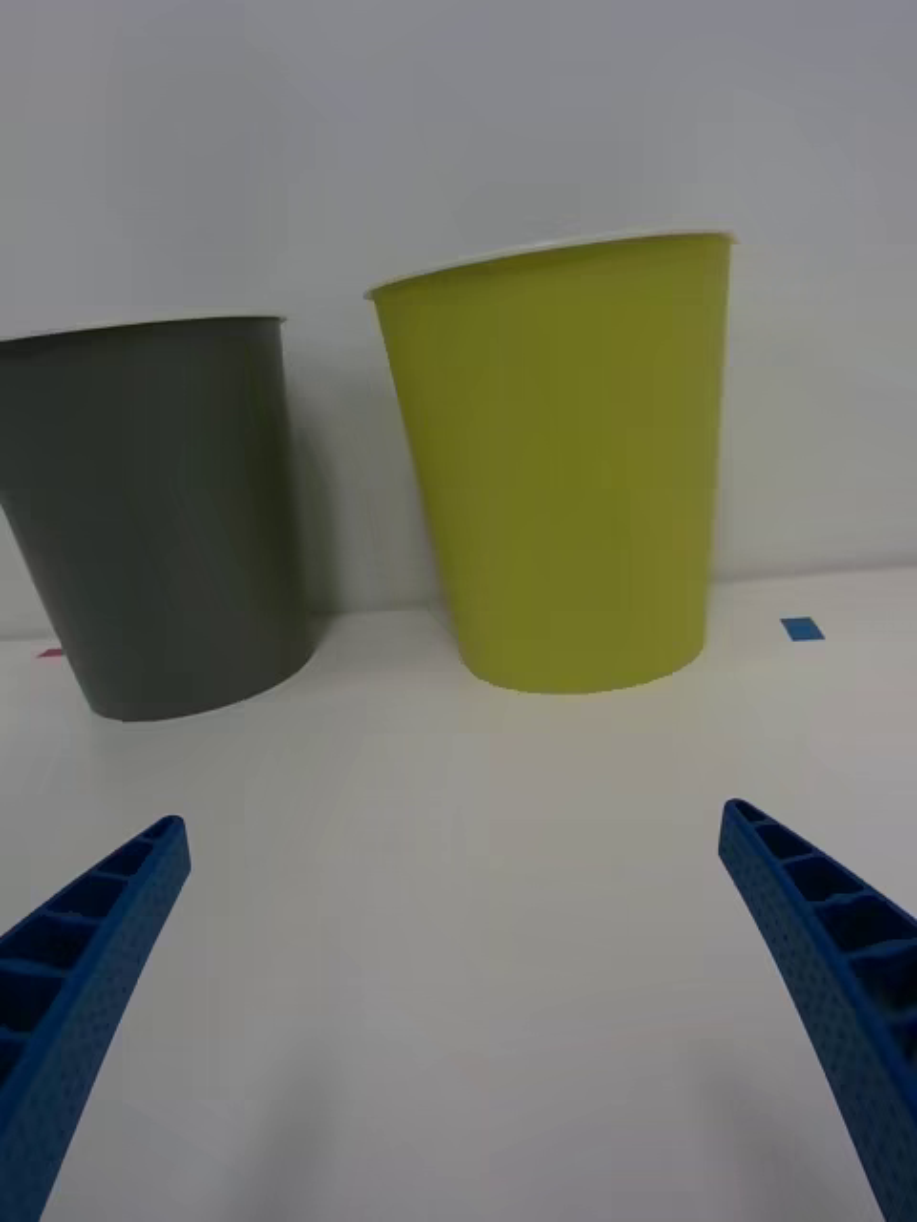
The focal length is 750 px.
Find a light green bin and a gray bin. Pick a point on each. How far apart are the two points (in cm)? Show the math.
Light green bin: at (564, 480), depth ≈ 38.0 cm
Gray bin: at (161, 518), depth ≈ 42.5 cm
Difference in the image plane ≈ 22.3 cm
Depth difference = 42.5 − 38.0 = 4.5 cm
Straight-line distance = √(difference in the image plane² + depth difference²) = √(22.3² + 4.5²) = 22.7 cm
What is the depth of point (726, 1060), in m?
0.20
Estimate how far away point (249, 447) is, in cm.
44.9
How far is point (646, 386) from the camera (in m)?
0.36
